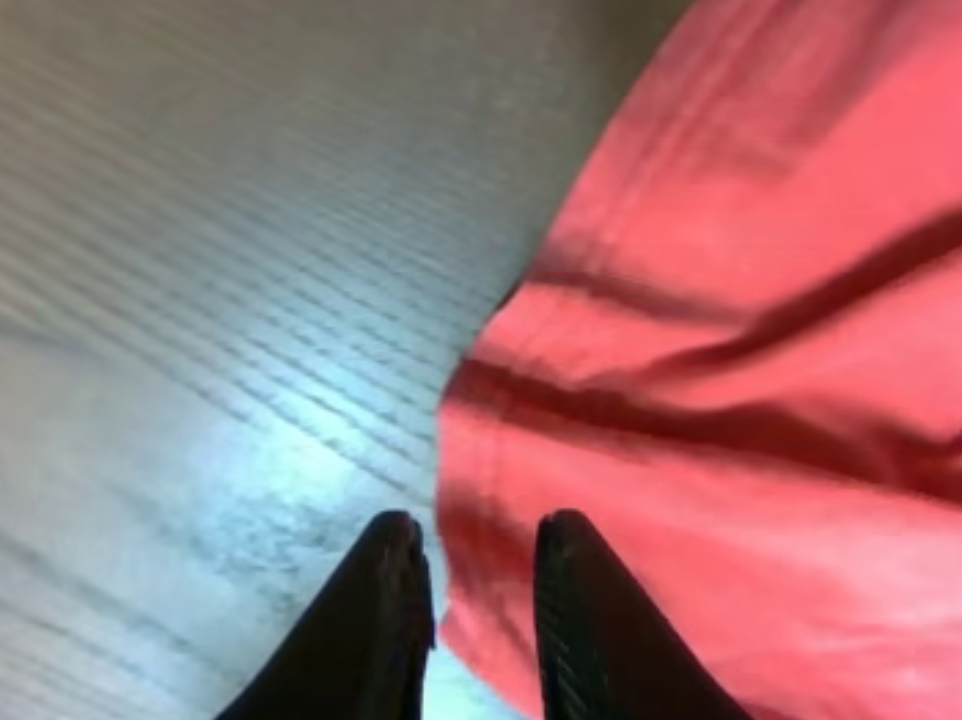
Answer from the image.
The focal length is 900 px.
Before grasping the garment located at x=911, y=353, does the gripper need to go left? no
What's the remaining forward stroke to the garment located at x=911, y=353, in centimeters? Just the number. 14.2
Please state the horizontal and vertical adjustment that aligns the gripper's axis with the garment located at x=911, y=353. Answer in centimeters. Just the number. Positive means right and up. 12.2, -6.7
